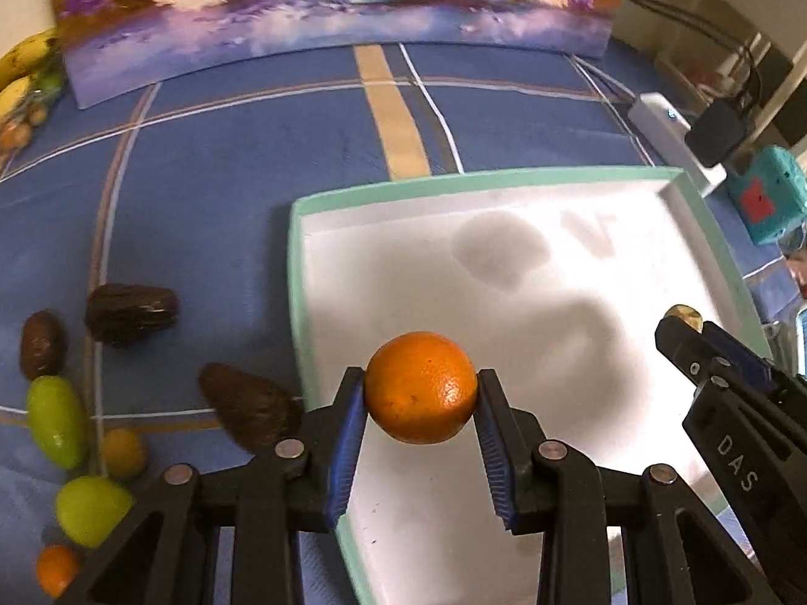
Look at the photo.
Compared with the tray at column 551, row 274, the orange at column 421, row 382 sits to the left in the photo.
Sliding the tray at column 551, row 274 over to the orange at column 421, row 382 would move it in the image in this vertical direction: down.
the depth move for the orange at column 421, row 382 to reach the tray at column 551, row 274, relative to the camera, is farther
